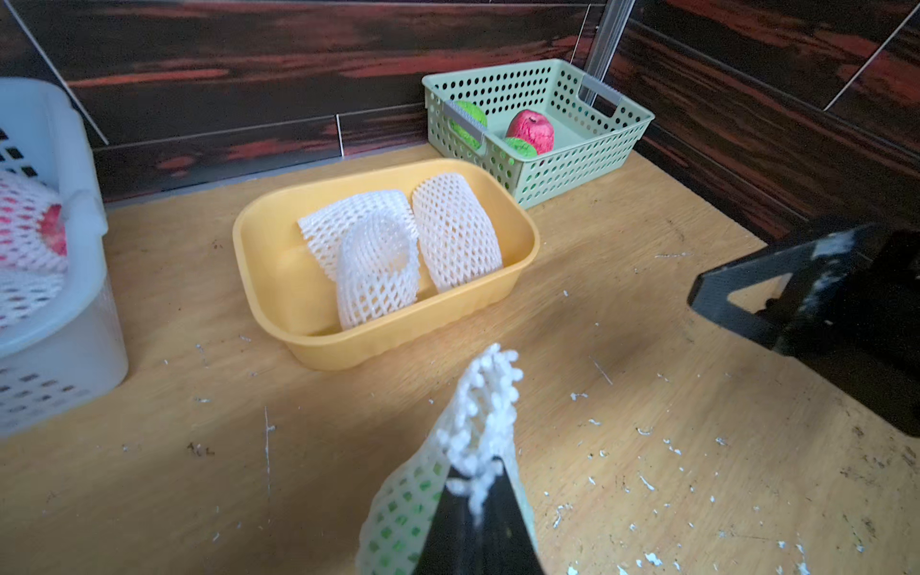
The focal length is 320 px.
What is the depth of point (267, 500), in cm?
20.7
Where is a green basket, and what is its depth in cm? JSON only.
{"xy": [541, 86], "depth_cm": 57.0}
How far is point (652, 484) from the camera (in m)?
0.253
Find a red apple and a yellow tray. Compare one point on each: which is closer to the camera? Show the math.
Red apple: at (532, 126), depth ≈ 42.5 cm
Yellow tray: at (289, 286), depth ≈ 29.9 cm
Comparison: 29.9 < 42.5
Closer to the camera: yellow tray
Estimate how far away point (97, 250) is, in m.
0.177
